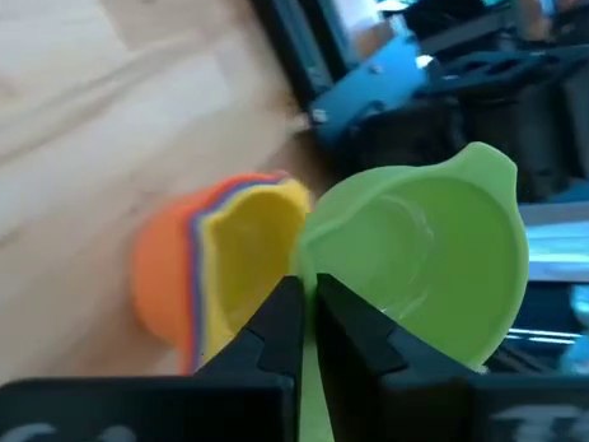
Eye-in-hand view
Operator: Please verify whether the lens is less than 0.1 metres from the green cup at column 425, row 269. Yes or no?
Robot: no
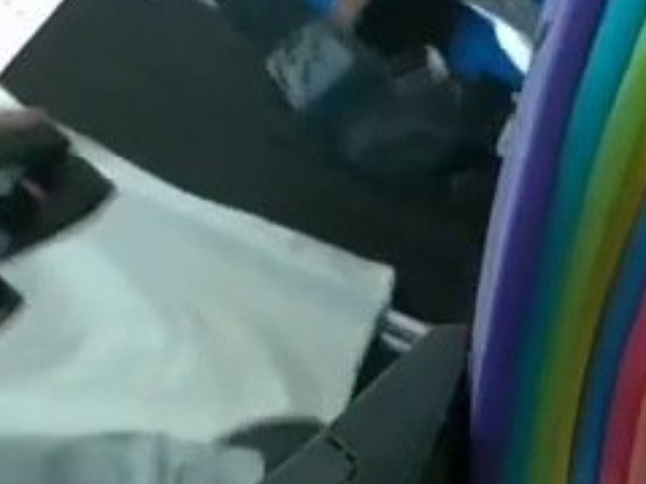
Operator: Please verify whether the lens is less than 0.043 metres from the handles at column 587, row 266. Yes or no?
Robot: no
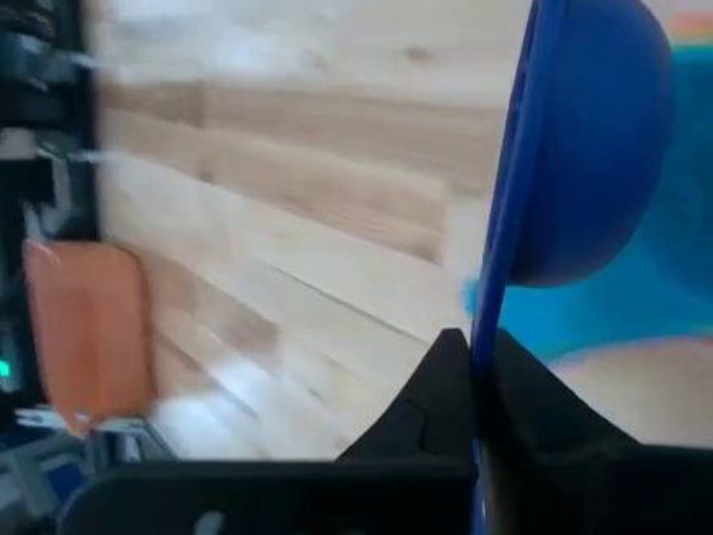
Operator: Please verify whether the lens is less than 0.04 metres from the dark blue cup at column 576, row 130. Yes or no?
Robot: no
